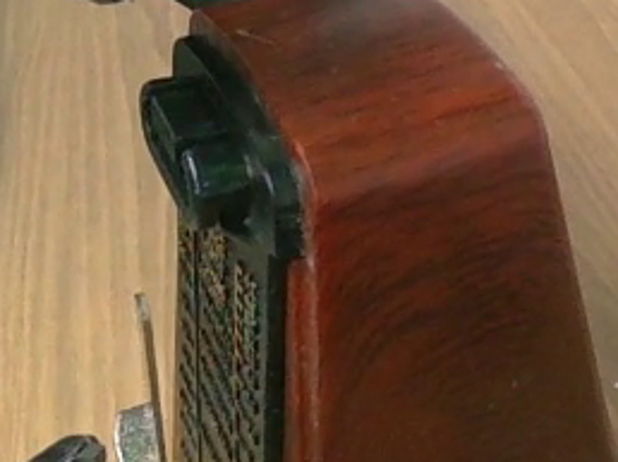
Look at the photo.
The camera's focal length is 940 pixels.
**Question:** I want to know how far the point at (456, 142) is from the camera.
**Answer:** 8.2 centimeters

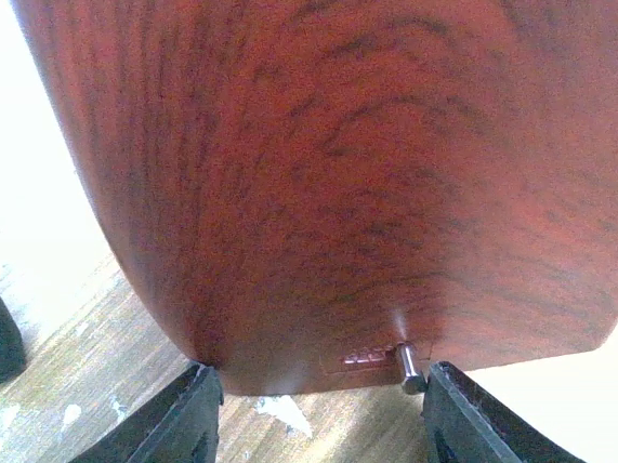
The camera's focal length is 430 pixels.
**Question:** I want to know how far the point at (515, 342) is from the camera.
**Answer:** 9.4 centimeters

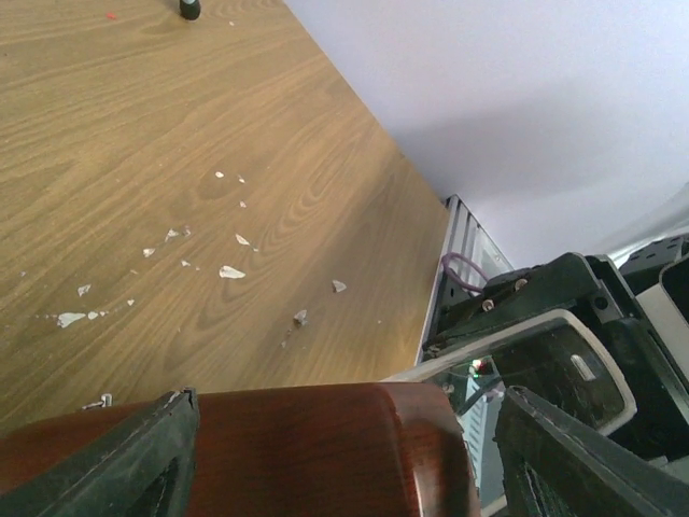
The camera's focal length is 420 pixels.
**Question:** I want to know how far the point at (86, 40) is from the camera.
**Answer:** 31.7 centimeters

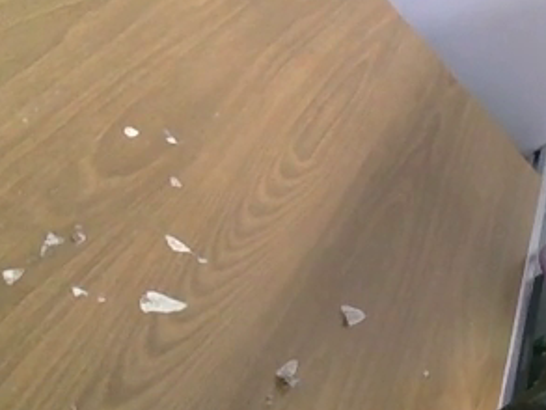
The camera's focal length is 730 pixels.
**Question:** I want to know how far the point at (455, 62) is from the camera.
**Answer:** 69.8 centimeters

